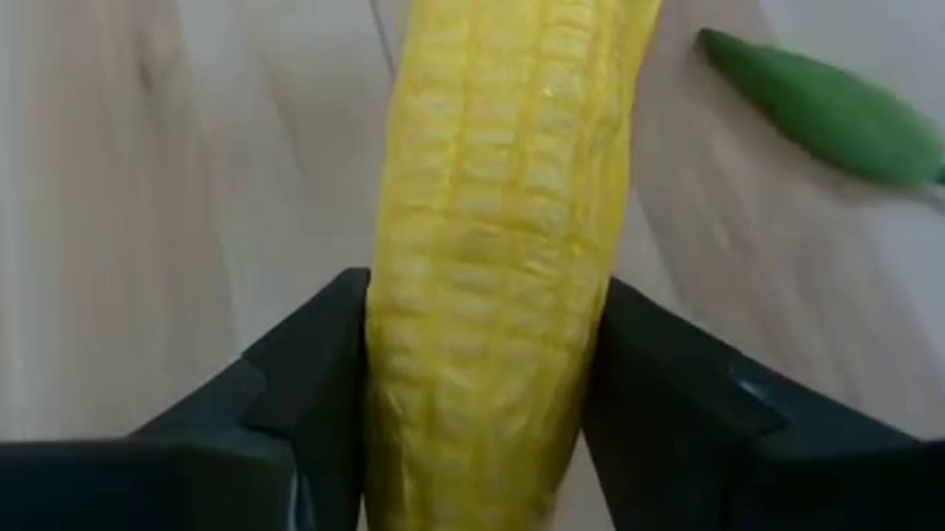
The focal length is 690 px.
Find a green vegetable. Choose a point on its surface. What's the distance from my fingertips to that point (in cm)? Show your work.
Where the fingertips would meet: pixel (471, 305), depth ≈ 11.0 cm
Green vegetable: pixel (850, 122), depth ≈ 14.2 cm
Forward = object depth − fingertip depth = 14.2 − 11.0 = 3.2 cm
Right of the fingertips ≈ 8.1 cm
Down from the fingertips ≈ -3.2 cm
Distance = √(forward² + right² + down²) = √(3.2² + 8.1² + (-3.2)²) = 9.3 cm
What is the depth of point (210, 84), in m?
0.15
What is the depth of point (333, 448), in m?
0.07
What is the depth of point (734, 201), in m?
0.15
